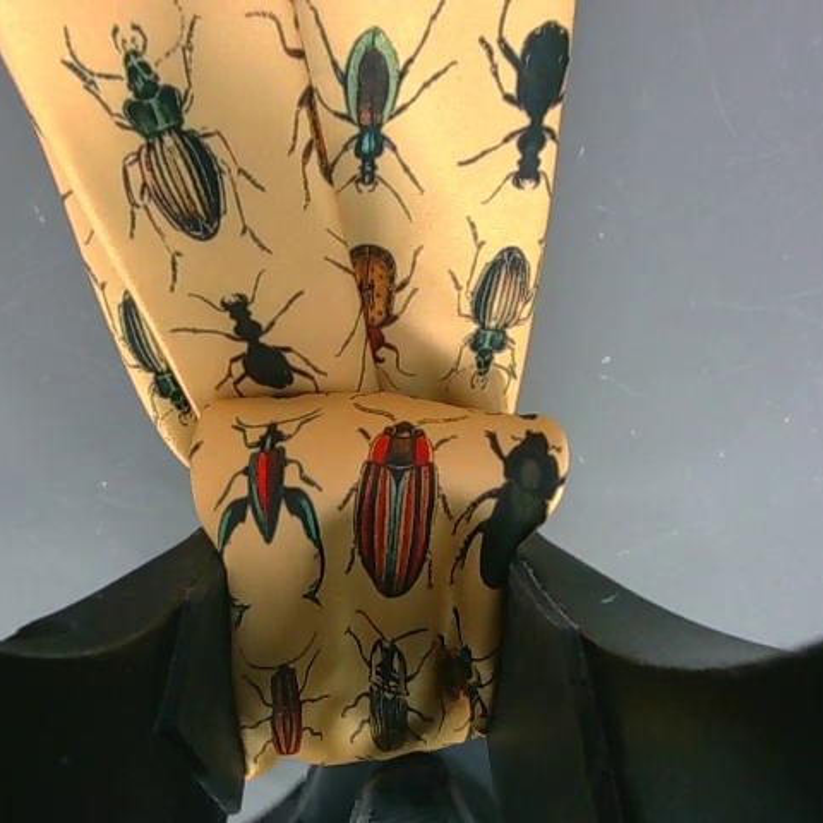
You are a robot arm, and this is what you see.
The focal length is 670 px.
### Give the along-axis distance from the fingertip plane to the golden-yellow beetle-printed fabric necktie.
7 millimeters.

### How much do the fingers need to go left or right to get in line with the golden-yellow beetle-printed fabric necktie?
9 millimeters to the left.

